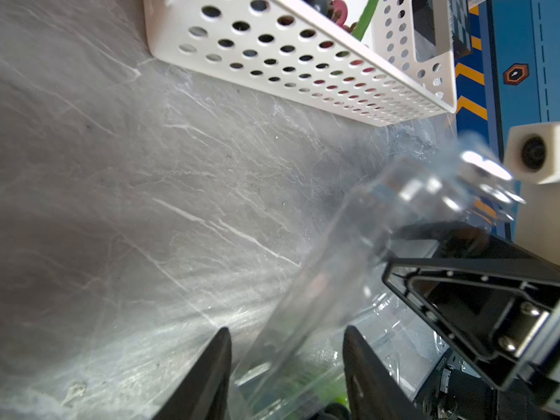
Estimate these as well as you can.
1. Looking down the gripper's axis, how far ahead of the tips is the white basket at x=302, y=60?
10.6 centimetres
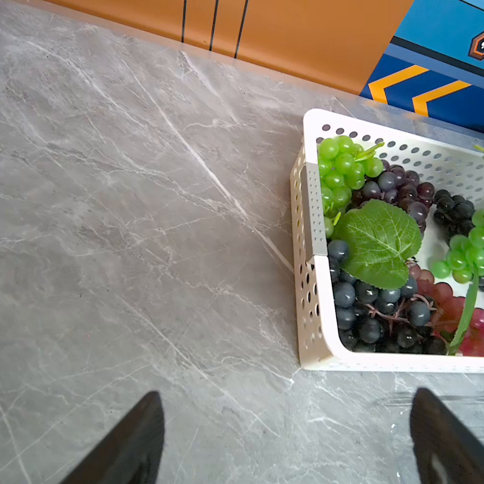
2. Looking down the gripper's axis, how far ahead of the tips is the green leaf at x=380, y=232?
18.1 centimetres
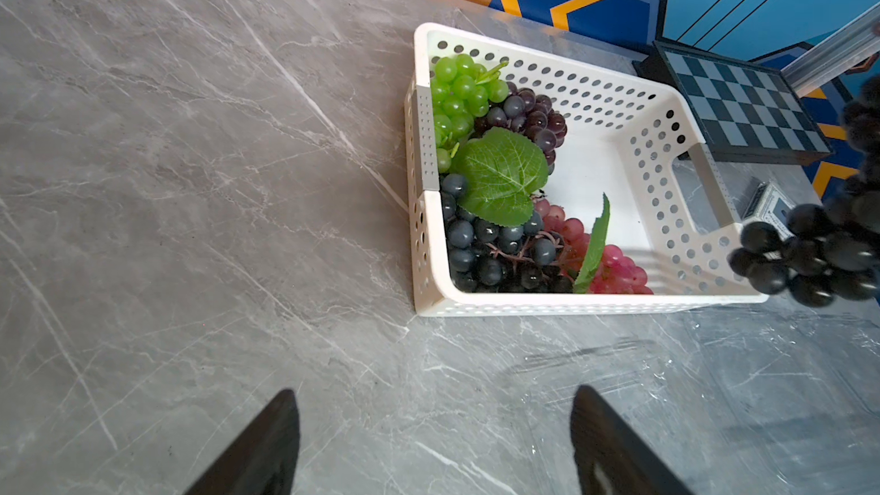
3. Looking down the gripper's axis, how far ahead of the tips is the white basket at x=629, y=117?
35.6 centimetres
